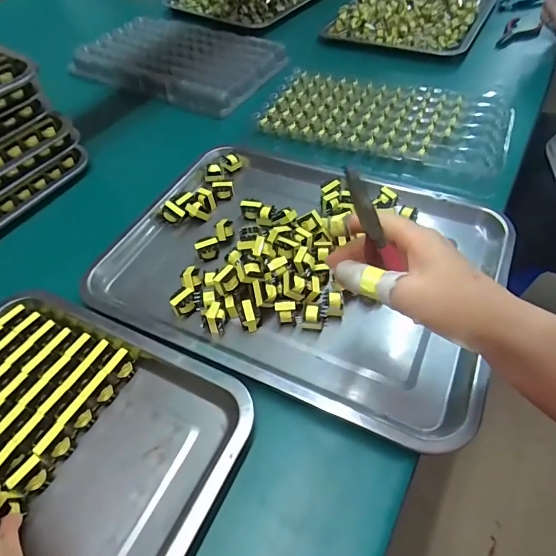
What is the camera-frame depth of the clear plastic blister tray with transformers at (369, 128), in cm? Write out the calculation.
Opposite edges: (266, 104), (510, 138)
Real size parallel to the image plane ≈ 36.4 cm
Apparent size = √((510 - 266)² + (138 - 104)²) = 246 px
Focal length ≈ 400 px
Distance = focal length · real size / apparent size = 400 · 36.4 / 246 = 59.2 cm
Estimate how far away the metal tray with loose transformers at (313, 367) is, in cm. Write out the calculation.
Opposite edges: (94, 266), (476, 433)
Real size parallel to the image plane ≈ 44.6 cm
Apparent size = √((476 - 94)² + (433 - 266)²) = 417 px
Distance = focal length · real size / apparent size = 400 · 44.6 / 417 = 42.8 cm
